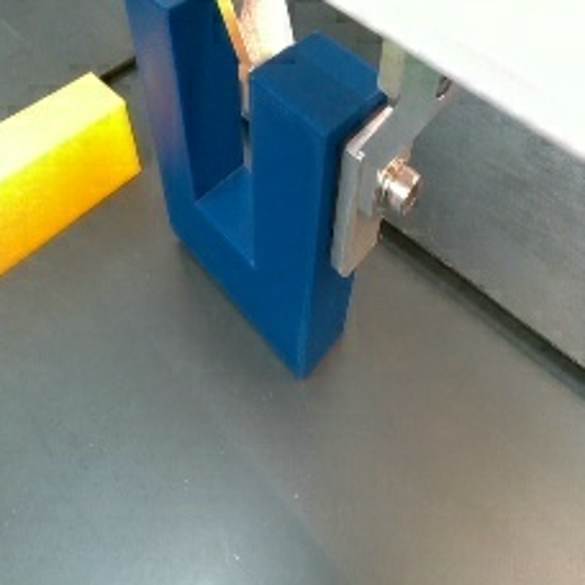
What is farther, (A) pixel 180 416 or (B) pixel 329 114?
(A) pixel 180 416

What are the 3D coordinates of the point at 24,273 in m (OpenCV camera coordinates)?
(-0.144, -0.008, 0.211)

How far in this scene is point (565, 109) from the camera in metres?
0.061

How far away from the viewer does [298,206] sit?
0.135 metres

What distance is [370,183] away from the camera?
12.0 cm

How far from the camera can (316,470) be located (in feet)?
0.537

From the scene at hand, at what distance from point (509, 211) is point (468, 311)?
0.134 feet

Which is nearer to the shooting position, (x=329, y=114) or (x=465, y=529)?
(x=329, y=114)

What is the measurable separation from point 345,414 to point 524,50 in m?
0.133

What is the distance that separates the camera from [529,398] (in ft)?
0.593

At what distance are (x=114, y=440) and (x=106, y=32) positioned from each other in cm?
24.3

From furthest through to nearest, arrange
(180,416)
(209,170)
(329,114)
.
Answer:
(209,170)
(180,416)
(329,114)

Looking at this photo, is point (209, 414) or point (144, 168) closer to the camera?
point (209, 414)

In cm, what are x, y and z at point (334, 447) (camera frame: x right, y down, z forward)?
(1.8, 4.9, 16.8)

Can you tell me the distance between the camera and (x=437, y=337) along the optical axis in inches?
7.73

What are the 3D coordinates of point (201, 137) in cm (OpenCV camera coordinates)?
(-4.1, -5.3, 18.1)

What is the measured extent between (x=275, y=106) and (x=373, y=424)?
10.7cm

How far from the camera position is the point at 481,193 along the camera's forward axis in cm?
19.9

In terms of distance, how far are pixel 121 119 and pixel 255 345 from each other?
0.129m

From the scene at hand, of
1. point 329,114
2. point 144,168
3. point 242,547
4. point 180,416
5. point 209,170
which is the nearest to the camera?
point 329,114

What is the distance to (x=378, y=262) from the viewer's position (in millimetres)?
219

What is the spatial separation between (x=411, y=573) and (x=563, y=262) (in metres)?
0.124

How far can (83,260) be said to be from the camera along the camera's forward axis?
0.710 ft
